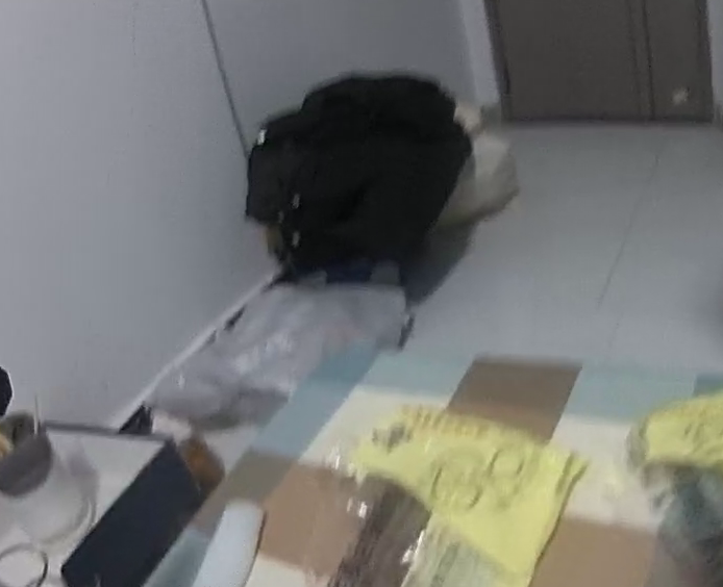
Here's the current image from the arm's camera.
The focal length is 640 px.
The distance from the camera to pixel <648, 422> is 10.4 inches.
From the viewpoint of this photo, pixel <165, 168> is 47.1 inches away.
Between pixel <630, 154> and pixel <366, 355>, the greater distance from the camera belongs to pixel <630, 154>.
